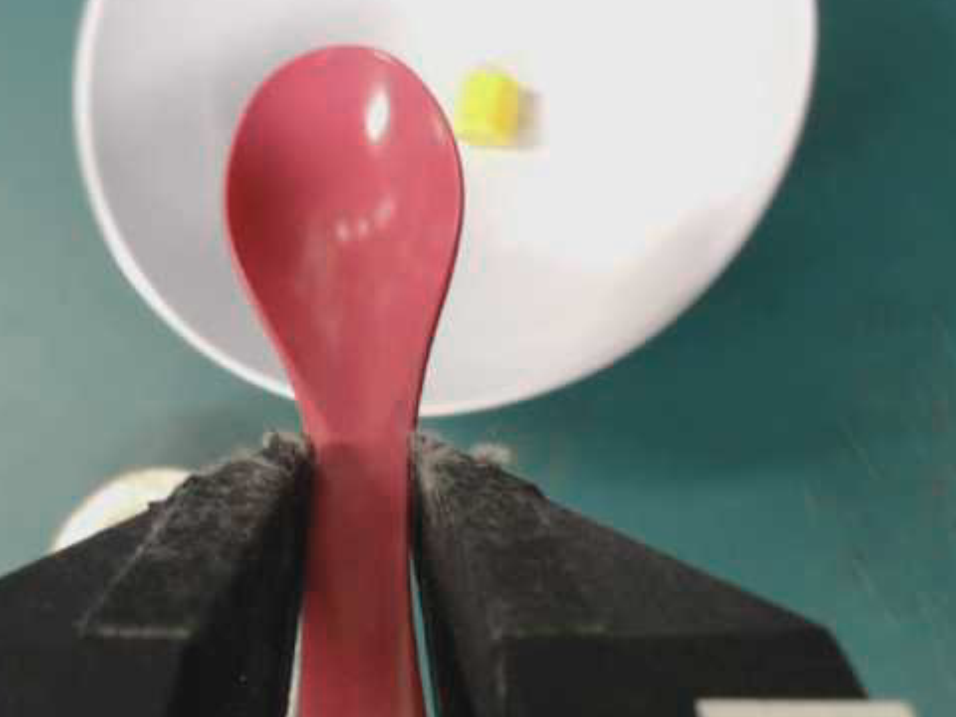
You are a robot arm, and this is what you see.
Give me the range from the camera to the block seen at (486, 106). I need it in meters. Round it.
Roughly 0.30 meters from the viewpoint.
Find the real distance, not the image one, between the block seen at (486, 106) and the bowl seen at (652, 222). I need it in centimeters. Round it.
They're about 5 centimeters apart.
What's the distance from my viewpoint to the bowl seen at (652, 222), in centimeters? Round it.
28 centimeters.
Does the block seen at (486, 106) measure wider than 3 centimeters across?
no
